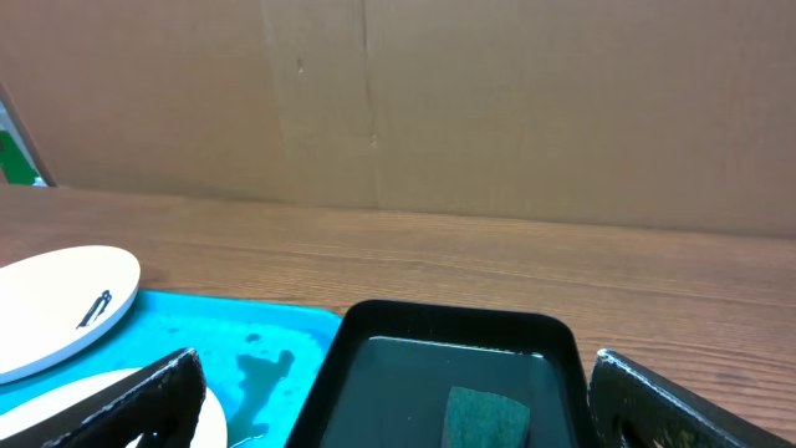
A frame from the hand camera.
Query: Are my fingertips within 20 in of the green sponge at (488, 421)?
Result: Yes
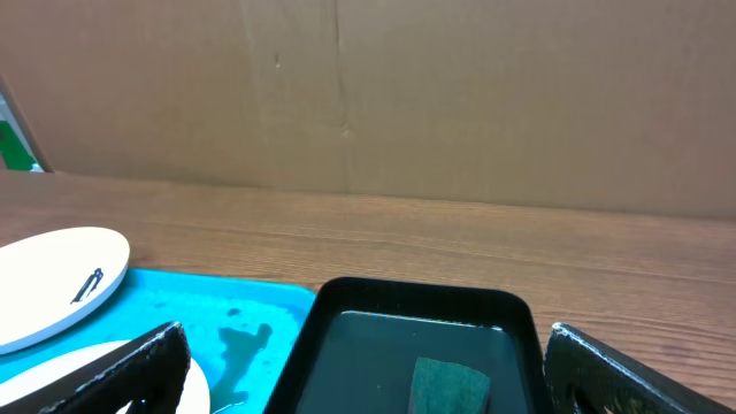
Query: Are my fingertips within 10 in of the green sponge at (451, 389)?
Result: Yes
